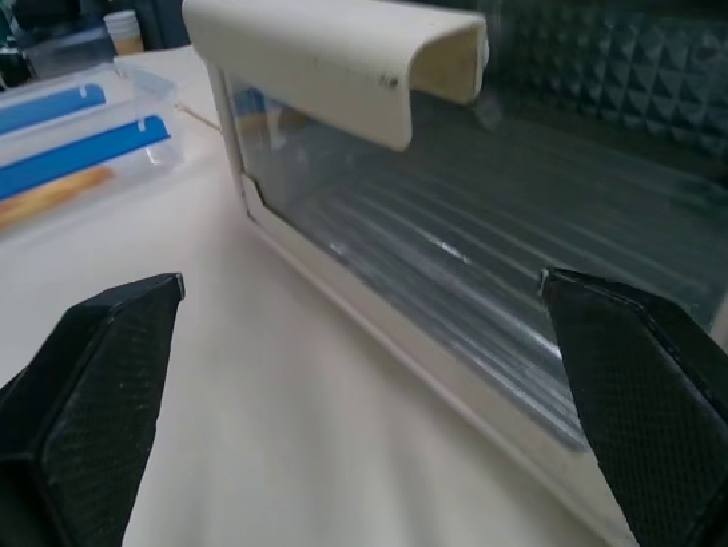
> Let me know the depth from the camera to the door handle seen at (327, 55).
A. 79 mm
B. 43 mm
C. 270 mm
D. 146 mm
D
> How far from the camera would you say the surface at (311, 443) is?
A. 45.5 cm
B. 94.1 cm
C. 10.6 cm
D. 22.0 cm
D
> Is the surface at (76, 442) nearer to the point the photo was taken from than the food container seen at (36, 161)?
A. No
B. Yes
B
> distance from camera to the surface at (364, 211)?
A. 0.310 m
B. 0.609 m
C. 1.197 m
A
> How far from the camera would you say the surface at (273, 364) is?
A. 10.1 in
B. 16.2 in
A
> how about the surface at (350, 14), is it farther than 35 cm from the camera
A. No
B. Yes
A
